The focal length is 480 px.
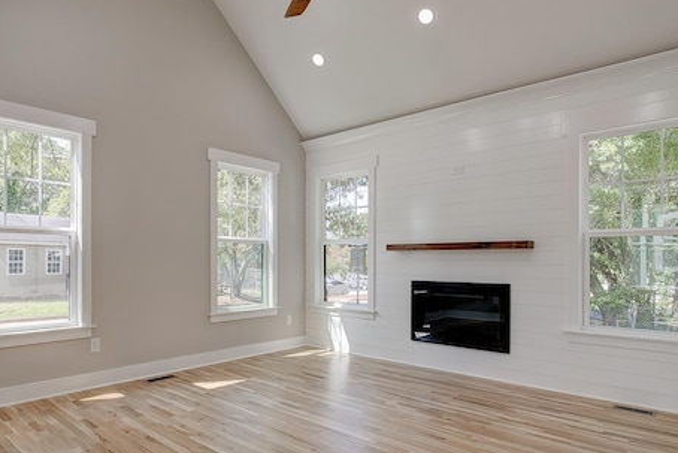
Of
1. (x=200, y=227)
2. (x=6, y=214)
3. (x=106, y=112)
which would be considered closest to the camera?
(x=6, y=214)

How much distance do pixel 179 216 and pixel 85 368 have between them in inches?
70.9

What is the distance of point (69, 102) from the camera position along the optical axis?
423cm

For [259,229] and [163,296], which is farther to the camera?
[259,229]

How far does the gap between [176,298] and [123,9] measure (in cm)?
296

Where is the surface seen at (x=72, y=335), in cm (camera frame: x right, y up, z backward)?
(-244, -100, -414)

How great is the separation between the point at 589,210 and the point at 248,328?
152 inches

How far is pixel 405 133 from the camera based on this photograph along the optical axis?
5727 mm

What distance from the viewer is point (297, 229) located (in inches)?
259

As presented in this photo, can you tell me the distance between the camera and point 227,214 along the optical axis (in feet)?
18.8

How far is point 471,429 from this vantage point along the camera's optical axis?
11.4ft

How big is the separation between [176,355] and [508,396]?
3.32 metres

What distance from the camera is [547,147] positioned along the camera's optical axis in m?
4.72

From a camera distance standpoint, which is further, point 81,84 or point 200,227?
point 200,227

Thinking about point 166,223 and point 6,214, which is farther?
point 166,223

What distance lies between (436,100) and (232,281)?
123 inches

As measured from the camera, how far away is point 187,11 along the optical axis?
17.4 feet

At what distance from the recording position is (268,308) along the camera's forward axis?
239 inches

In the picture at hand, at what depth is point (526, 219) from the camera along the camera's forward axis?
4.81 meters

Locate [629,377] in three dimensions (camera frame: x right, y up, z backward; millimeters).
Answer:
(2418, -1276, -4199)

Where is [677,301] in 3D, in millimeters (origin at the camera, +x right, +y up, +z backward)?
(2695, -612, -4088)

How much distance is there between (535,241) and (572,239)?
0.32 meters

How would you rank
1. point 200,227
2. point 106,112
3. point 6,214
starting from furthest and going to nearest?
point 200,227 > point 106,112 > point 6,214
